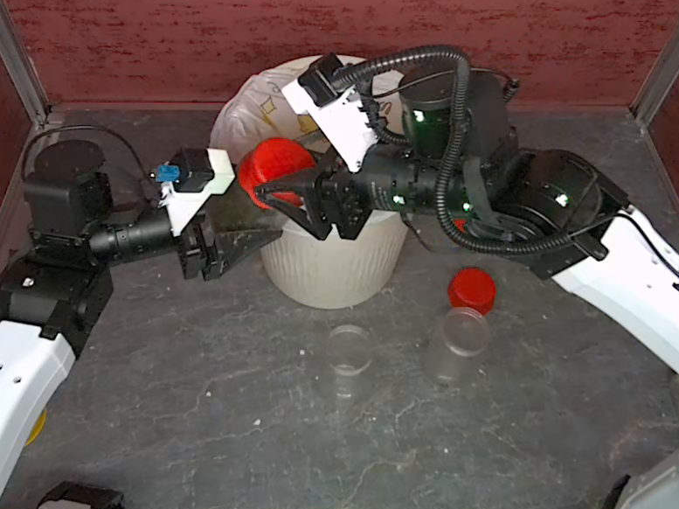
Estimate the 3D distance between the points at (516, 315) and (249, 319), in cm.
40.7
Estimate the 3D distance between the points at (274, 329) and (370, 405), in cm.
17.7
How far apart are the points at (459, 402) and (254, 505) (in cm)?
30.6
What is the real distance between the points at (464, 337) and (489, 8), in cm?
57.0
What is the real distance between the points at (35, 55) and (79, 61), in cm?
7.8
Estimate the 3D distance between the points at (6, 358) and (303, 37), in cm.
78.7
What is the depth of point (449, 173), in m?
0.46
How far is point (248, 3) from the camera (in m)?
1.08
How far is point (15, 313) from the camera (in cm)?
50.5
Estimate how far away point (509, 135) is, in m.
0.46
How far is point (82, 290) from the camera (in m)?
0.53
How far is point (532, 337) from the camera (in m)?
0.95
